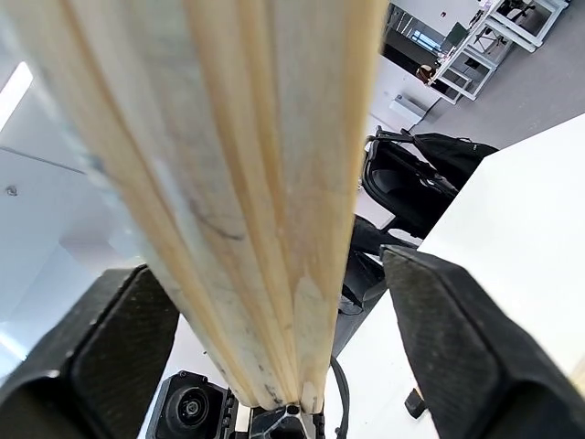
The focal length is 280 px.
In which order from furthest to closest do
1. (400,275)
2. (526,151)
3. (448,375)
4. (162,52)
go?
(526,151), (400,275), (448,375), (162,52)

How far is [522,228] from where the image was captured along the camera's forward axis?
39.4cm

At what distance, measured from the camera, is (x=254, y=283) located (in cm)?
6.5

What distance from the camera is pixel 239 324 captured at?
74 millimetres

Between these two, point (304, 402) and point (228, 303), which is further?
point (304, 402)

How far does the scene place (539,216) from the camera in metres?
0.377

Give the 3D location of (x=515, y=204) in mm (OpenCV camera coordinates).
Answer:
(360, -51, 444)

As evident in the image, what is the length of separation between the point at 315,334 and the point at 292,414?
0.165 ft

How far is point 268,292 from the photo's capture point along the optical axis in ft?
0.221

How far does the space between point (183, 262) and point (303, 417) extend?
8.6 centimetres

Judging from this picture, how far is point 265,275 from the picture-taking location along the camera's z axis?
0.064 meters

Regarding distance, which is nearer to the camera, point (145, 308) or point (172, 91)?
point (172, 91)

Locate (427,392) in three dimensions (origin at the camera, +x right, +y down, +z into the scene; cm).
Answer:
(3.4, 3.8, 6.8)

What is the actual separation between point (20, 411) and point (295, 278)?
54 mm

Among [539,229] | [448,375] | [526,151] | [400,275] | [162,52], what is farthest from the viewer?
[526,151]

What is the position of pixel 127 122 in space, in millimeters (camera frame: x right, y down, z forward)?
(-25, -18, 43)

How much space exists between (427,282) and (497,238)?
0.461 m

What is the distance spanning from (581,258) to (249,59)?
1.284 feet

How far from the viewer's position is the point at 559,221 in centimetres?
33.8

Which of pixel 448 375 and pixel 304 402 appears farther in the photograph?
pixel 304 402

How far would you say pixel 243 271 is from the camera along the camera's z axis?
0.062 m

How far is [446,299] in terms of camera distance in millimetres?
62
